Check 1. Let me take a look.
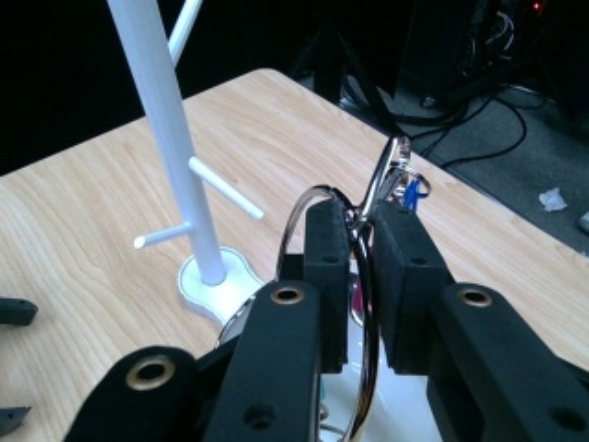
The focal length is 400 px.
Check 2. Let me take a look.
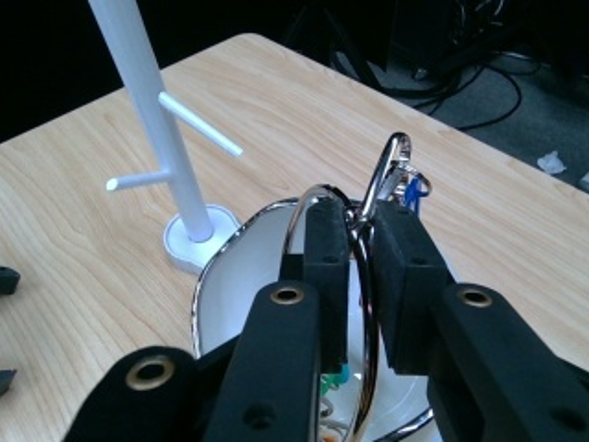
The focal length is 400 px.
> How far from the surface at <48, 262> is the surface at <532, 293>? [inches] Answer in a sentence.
The 3D distance between the surface at <532, 293> and the surface at <48, 262> comes to 14.8 inches.
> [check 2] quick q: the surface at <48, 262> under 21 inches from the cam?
yep
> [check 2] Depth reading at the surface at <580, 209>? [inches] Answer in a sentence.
Measured from the camera, the surface at <580, 209> is 12.6 inches away.
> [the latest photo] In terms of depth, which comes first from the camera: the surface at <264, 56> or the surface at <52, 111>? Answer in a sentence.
Depth-wise, of the surface at <264, 56> and the surface at <52, 111>, the nearer is the surface at <264, 56>.
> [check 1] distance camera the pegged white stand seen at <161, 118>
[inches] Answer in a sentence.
The pegged white stand seen at <161, 118> sits 8.4 inches from the camera.
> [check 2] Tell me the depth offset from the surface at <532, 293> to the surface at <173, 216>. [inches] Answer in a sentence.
The difference in camera distance, the surface at <173, 216> minus the surface at <532, 293>, is 3.1 inches.
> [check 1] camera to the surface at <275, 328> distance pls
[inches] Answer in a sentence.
The distance from the camera to the surface at <275, 328> comes out to 2.5 inches.
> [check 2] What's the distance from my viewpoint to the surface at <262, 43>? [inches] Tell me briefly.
The surface at <262, 43> is at a depth of 21.3 inches.
